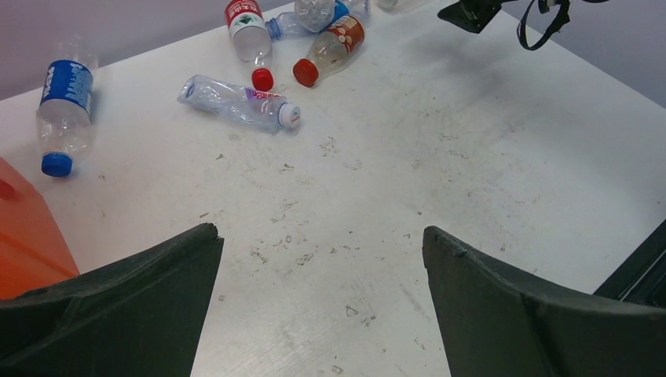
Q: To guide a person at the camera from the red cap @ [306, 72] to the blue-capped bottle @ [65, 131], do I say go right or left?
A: Left.
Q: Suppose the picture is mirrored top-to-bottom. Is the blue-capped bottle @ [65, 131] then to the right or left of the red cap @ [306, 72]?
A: Left.
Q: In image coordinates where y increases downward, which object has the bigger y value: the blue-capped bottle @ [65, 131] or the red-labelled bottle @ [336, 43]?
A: The blue-capped bottle.
